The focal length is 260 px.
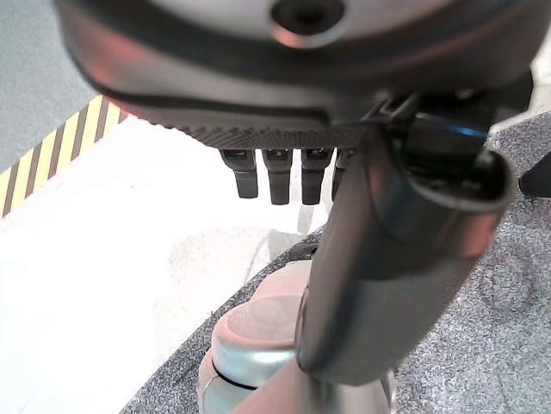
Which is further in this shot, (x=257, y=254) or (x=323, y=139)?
(x=257, y=254)

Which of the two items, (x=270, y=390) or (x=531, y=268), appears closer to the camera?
(x=270, y=390)

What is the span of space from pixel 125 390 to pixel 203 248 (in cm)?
28.2

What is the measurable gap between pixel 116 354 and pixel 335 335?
54.2 cm

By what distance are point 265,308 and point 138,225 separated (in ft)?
1.346

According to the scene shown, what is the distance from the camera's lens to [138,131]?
0.500 meters

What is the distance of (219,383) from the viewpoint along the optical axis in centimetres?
14.5

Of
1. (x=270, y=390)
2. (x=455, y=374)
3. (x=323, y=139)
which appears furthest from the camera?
(x=455, y=374)

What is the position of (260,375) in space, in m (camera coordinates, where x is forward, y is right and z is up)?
(0.135, -0.015, -0.083)

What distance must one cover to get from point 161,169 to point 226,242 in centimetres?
18.9

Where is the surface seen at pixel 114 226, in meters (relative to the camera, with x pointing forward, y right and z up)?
(0.483, -0.327, -0.018)

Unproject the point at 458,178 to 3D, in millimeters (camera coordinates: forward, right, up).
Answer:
(50, 33, 7)

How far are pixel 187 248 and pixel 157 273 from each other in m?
0.069

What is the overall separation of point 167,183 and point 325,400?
1.571 feet

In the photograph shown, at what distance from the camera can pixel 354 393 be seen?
0.336ft

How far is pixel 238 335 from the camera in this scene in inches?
5.85

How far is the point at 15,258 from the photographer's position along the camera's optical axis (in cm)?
48.2

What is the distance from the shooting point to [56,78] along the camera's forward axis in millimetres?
532

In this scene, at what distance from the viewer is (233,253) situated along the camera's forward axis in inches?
18.58

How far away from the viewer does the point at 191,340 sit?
457 mm

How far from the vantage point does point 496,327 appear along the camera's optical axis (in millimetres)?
436

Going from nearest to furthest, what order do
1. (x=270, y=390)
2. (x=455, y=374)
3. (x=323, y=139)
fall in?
(x=323, y=139), (x=270, y=390), (x=455, y=374)

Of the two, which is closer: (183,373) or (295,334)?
(295,334)
